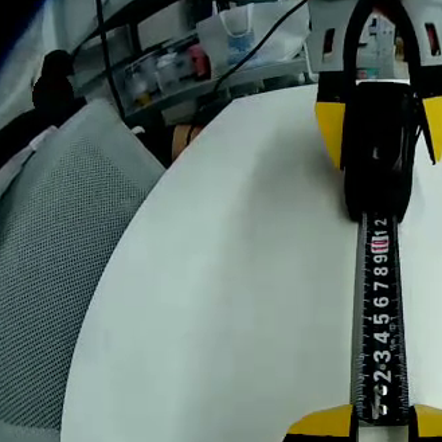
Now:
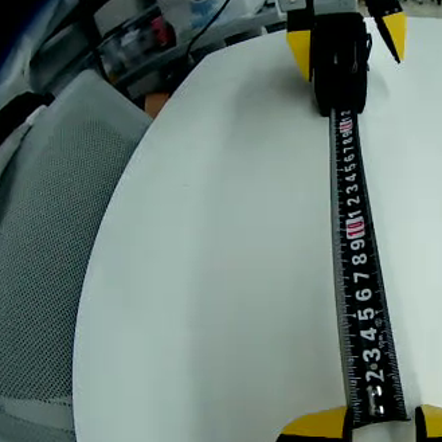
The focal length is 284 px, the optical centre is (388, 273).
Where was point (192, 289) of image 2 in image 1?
[188, 432]
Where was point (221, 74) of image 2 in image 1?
[244, 129]
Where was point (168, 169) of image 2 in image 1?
[168, 252]
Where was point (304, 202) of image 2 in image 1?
[324, 357]
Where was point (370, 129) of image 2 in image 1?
[412, 251]
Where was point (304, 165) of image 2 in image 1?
[327, 298]
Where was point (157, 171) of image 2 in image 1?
[157, 249]
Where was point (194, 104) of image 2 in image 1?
[209, 163]
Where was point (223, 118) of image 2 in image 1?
[236, 196]
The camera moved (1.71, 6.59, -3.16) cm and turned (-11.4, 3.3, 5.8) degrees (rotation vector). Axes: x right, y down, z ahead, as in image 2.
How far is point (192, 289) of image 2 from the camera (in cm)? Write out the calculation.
Match in image 1: (188, 432)
Lens distortion: too large to triangulate
Estimated depth ≈ 15.1 cm
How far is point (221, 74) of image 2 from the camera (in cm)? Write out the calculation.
Match in image 1: (244, 129)
Lens distortion: too large to triangulate
Estimated depth ≈ 28.3 cm
